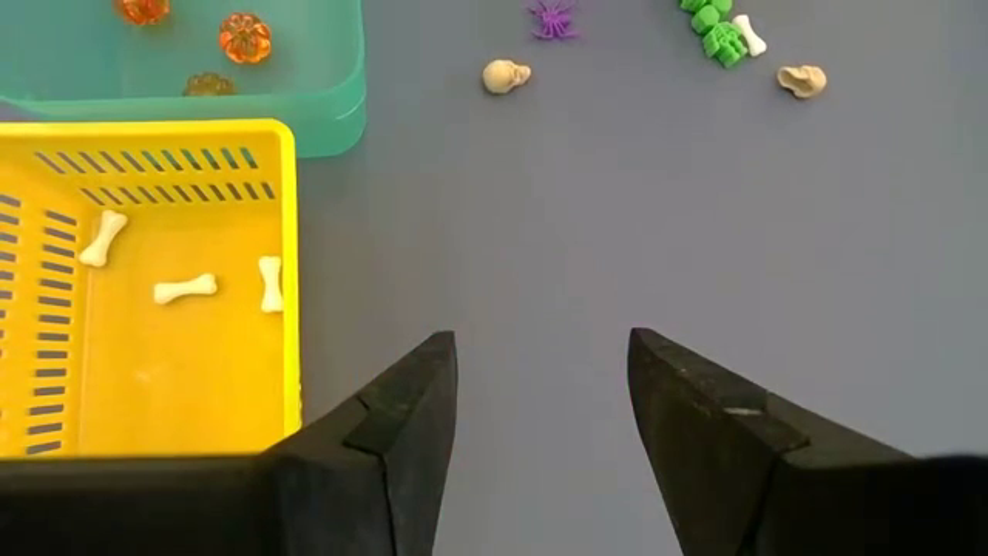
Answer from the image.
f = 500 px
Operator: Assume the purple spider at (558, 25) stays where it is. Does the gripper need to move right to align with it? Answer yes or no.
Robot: Yes.
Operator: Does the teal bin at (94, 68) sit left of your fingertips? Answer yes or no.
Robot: Yes.
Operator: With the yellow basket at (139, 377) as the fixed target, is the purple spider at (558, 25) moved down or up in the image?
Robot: Down.
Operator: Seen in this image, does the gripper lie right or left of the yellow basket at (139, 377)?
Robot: Right.
